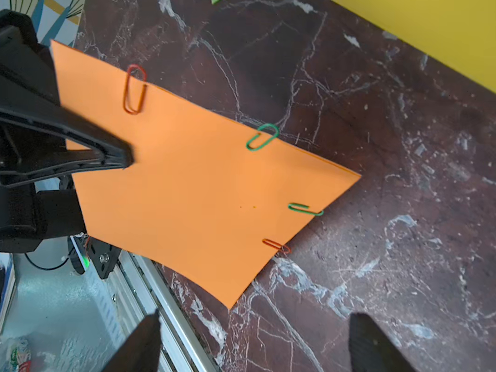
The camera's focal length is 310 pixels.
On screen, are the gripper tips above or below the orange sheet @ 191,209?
The gripper tips appear below the orange sheet @ 191,209 in the picture.
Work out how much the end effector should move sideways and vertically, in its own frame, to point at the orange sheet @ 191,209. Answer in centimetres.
Move 4.2 centimetres to the left and 3.5 centimetres down.
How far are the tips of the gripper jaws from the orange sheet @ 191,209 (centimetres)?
It's 11.9 centimetres.
